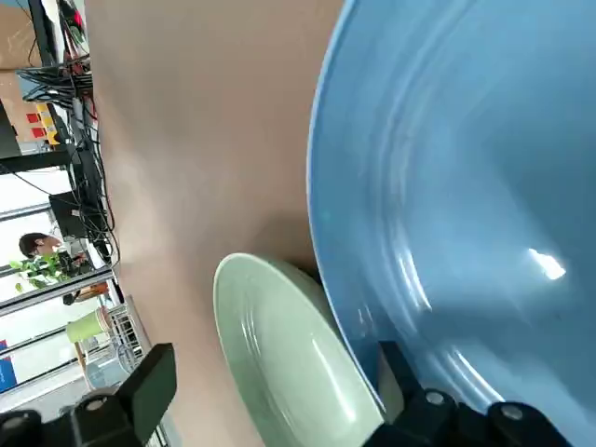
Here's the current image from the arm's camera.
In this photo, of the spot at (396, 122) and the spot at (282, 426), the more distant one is the spot at (282, 426).
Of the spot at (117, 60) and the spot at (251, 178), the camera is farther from the spot at (117, 60).
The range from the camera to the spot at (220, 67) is 23.0 centimetres.
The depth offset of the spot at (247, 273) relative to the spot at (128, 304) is -79.4 centimetres.
